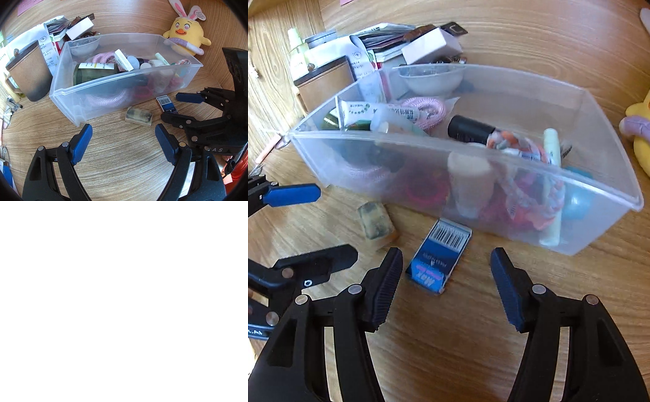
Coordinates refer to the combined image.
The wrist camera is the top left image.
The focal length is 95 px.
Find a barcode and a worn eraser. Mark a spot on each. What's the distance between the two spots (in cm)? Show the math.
Barcode: pixel (164, 101), depth ~ 16.3 cm
Worn eraser: pixel (139, 116), depth ~ 13.6 cm
Gap in the image plane ~ 5.7 cm
Depth gap = 16.3 - 13.6 = 2.7 cm
Distance = sqrt(gap in the image plane**2 + depth gap**2) = sqrt(5.7**2 + 2.7**2) = 6.3 cm
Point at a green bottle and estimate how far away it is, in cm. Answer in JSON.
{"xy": [94, 73], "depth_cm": 9.8}
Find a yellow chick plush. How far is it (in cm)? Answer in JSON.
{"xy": [187, 37], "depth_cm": 22.3}
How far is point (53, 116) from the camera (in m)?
0.136
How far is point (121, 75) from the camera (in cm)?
9.1
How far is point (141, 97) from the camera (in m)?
0.145
